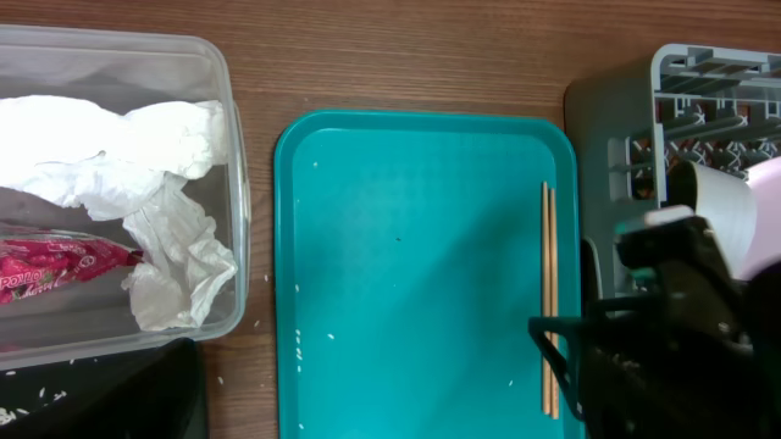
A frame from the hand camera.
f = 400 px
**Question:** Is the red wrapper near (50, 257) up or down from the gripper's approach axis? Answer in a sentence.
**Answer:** For pointing at the red wrapper near (50, 257), the required vertical shift in the end effector's frame is down.

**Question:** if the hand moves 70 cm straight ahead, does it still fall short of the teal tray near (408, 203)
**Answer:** Nope.

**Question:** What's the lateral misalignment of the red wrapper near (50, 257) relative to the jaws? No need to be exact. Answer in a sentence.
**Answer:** The horizontal offset in the image from the tool tip to the red wrapper near (50, 257) is 21 cm left.

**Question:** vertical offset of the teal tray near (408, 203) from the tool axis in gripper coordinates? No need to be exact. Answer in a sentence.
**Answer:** The up/down offset of the teal tray near (408, 203) from the tool axis, in the gripper's frame, is 8 cm down.

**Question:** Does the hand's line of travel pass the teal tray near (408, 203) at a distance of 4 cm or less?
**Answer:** Nope.

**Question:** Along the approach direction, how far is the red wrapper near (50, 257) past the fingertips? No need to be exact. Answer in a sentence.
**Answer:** The gripper's remaining advance to be level with the red wrapper near (50, 257) is 14 cm.

